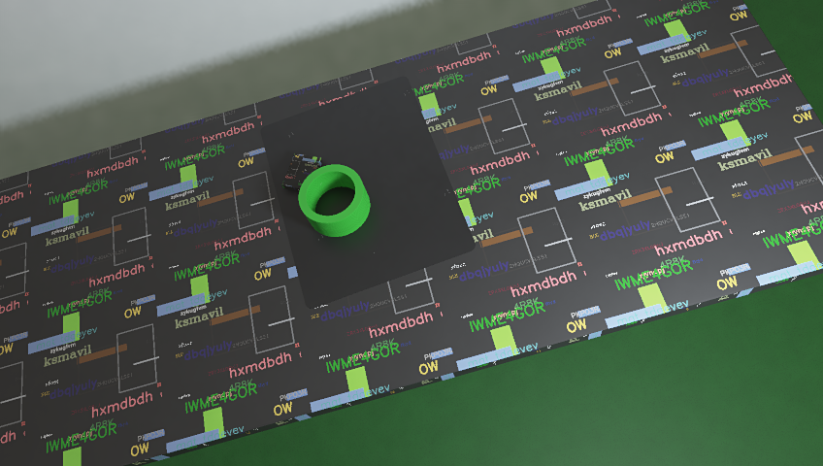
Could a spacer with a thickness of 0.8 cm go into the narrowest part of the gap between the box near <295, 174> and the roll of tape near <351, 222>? No
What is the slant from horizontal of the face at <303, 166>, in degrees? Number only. 0
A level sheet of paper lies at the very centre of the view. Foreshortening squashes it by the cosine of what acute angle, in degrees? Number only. 27
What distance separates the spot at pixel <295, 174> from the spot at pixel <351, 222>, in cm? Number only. 14.3
